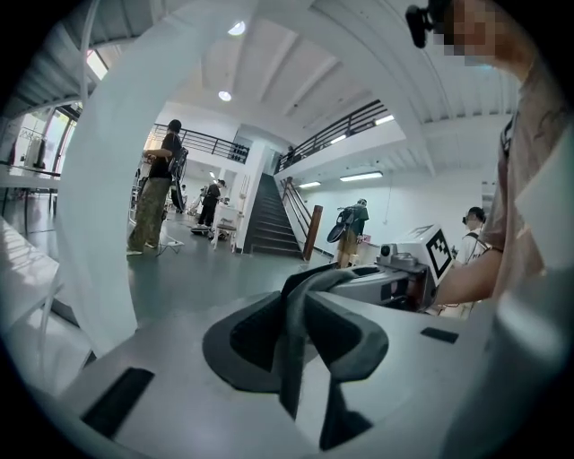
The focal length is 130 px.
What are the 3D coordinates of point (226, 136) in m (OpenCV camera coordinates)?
(-2.763, -4.052, 4.968)

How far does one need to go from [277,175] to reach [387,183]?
439.6cm

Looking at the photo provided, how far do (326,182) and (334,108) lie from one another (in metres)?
3.46

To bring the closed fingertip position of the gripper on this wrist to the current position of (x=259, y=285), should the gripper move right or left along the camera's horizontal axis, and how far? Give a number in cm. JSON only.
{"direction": "left", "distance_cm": 33.5}

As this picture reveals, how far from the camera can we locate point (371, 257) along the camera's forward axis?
252.8 cm

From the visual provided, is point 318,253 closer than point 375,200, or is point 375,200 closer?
point 375,200

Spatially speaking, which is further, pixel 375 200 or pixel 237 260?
pixel 375 200

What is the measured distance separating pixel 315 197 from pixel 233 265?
423.1cm

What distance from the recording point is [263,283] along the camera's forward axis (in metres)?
1.47

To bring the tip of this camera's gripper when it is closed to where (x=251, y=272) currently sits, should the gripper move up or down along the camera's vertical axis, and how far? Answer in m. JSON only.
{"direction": "down", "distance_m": 0.512}

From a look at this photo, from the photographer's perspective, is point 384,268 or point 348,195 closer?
point 384,268

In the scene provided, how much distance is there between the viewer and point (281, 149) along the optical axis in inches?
259.14

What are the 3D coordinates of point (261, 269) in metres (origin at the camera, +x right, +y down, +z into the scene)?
(-0.396, 0.580, 1.856)

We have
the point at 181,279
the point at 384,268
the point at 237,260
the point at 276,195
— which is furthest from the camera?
the point at 276,195

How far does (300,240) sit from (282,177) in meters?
2.94

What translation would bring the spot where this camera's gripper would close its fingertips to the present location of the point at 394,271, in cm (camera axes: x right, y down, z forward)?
(14.1, 0.7, 5.0)

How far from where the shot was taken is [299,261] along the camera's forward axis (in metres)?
2.77

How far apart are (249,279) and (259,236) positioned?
4.670 ft

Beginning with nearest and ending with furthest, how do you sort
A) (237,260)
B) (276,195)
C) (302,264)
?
(237,260), (302,264), (276,195)

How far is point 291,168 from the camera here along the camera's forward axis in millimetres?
4538

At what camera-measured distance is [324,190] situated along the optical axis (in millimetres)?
4759

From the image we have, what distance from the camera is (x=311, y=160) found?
3.47 meters

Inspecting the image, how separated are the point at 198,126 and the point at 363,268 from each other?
708.8 cm

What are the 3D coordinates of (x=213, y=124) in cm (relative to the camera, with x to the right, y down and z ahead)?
(-329.1, -452.0, 452.0)

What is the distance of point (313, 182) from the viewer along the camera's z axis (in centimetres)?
452.4

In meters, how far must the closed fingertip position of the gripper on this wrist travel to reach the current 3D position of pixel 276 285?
1.53

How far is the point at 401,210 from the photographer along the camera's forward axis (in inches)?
94.63
